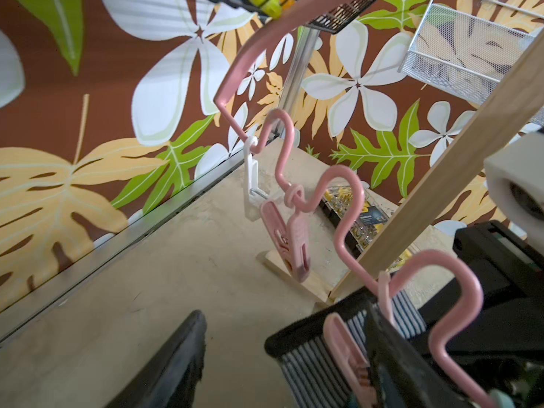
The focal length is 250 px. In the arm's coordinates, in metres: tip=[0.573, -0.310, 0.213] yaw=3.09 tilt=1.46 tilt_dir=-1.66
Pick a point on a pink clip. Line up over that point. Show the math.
Pink clip: at (345, 349)
Going straight down, the gripper lands: below the picture
Gap right in the picture ≈ 0.032 m
Gap up in the picture ≈ 0.003 m
Picture right, in the arm's axes = (cos(yaw), sin(yaw)) = (cos(3.09), sin(3.09)) = (-0.999, 0.052)
Picture up, in the arm's axes = (-sin(yaw), cos(yaw)) = (-0.052, -0.999)
Move = gap right × picture right + gap up × picture up = 0.032 × (-0.999, 0.052) + 0.003 × (-0.052, -0.999) = (-0.032, -0.001) m
New position = tip + move = (0.573, -0.310) + (-0.032, -0.001) = (0.541, -0.311) m
Length of the move = √((-0.032)² + (-0.001)²) = 0.032 m
Lined up before moving (within 0.02 m)? 0.032 ≥ 0.02, so no
